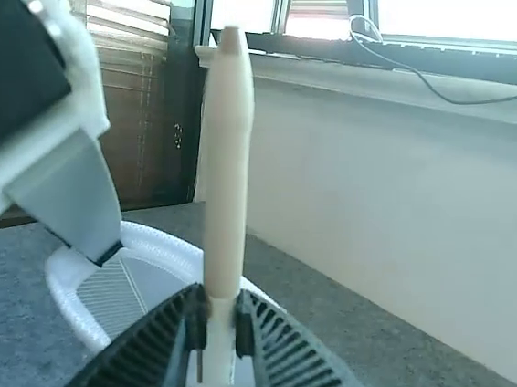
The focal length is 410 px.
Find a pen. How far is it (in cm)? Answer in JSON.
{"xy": [225, 155], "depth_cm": 10.3}
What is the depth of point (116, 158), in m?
0.674
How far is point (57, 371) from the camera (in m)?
0.336
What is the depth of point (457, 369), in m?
0.419
